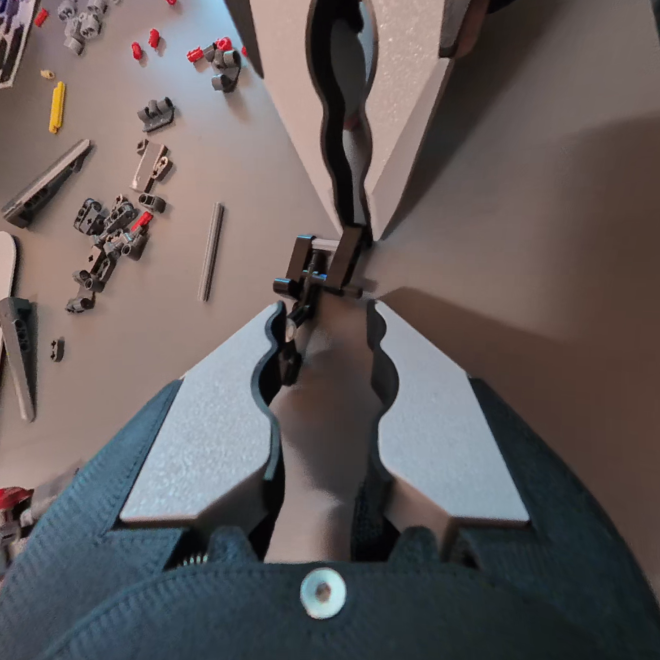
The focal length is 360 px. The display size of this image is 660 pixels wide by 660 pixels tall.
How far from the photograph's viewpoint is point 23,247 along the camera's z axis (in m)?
0.276

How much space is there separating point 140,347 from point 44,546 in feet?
0.543

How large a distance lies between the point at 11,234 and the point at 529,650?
0.387 metres

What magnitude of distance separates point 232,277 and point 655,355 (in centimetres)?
17.6

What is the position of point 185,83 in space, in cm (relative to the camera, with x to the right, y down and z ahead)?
(-9.3, -15.8, 23.7)

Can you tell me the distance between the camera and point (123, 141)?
0.251 meters

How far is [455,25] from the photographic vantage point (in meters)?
0.100

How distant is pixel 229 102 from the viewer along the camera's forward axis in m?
0.217

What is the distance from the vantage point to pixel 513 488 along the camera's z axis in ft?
0.217

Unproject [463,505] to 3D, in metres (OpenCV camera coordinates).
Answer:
(0.023, 0.031, 0.063)

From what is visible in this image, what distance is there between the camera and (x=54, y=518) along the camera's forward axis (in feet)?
0.198

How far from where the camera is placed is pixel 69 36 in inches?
11.58

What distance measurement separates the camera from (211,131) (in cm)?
21.9

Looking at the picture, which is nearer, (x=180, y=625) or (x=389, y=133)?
(x=180, y=625)

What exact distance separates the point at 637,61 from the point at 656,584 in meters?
0.176

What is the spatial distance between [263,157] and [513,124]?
121 mm

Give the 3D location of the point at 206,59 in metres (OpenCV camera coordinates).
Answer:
(-0.076, -0.165, 0.227)

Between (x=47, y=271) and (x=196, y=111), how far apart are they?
0.505ft

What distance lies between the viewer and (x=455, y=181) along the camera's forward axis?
15.4 centimetres

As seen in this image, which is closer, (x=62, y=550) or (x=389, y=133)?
(x=62, y=550)
